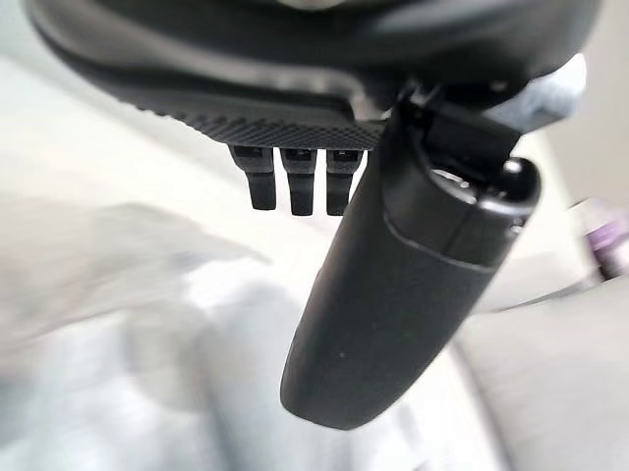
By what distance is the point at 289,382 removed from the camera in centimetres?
10.1

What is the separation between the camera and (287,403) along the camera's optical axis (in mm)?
106

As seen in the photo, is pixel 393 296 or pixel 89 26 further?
pixel 393 296

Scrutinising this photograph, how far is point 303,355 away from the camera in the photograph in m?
0.09

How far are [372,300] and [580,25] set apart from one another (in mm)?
60

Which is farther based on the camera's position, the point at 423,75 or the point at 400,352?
the point at 400,352

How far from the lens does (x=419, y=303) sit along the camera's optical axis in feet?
0.22

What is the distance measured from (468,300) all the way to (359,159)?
0.233 feet

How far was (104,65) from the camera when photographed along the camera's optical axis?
0.167 ft

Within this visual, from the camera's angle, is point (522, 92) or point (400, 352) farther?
point (400, 352)

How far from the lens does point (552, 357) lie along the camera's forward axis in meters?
0.56

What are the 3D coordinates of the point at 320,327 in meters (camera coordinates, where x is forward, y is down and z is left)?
(0.082, 0.022, 0.002)

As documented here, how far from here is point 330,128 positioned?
0.07 metres

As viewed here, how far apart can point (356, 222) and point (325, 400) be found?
6.2cm

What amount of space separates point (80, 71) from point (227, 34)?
1.17 inches

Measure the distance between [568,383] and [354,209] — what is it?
0.67m

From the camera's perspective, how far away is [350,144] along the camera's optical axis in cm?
7.5

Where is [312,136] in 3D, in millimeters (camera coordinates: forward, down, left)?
(72, -27, 4)

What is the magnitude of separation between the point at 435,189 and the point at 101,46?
0.200ft

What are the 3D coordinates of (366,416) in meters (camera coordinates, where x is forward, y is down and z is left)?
(0.097, 0.055, -0.012)

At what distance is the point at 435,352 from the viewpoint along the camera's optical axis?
0.08 metres
